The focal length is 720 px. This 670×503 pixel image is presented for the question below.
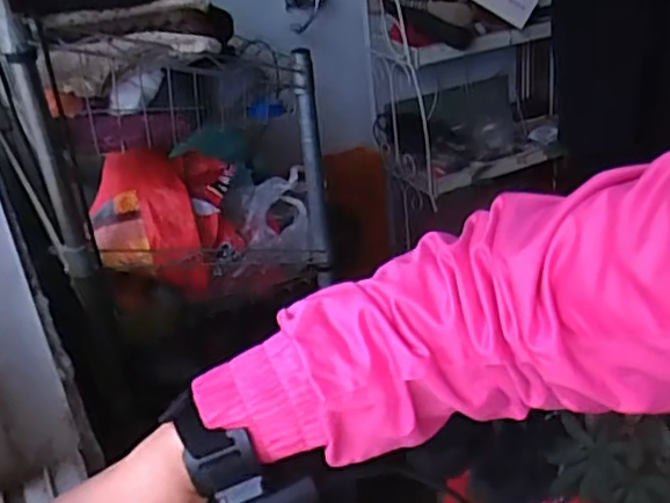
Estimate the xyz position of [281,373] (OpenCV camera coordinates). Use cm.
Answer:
(-2.8, 6.6, 39.6)

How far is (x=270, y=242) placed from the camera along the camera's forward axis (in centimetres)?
101.8

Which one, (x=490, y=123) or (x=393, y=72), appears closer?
(x=393, y=72)

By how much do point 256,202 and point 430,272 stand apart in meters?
0.661

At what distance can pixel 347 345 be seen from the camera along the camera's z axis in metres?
0.390

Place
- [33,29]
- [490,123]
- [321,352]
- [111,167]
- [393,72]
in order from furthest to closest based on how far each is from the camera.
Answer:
[490,123] → [393,72] → [111,167] → [33,29] → [321,352]

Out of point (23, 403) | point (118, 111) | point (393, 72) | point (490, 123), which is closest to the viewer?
point (23, 403)

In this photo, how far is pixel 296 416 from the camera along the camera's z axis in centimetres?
39.4

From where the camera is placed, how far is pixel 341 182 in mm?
1734

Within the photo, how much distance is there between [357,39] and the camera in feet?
5.526

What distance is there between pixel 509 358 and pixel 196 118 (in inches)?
23.78

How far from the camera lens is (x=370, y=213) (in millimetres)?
1803

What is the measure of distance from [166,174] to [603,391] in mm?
703

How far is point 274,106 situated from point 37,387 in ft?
1.607

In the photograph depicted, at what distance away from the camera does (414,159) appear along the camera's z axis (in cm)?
170.6

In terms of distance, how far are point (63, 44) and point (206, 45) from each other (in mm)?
146

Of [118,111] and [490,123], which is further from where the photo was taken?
[490,123]

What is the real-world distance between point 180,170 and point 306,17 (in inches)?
29.31

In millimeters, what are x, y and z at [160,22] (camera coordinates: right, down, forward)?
(-190, -251, 798)

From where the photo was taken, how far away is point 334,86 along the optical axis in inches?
67.52

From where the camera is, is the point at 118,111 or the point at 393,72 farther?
the point at 393,72

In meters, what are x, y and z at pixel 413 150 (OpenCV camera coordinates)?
(0.189, -0.245, 1.710)

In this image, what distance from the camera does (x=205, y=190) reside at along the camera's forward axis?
992 mm
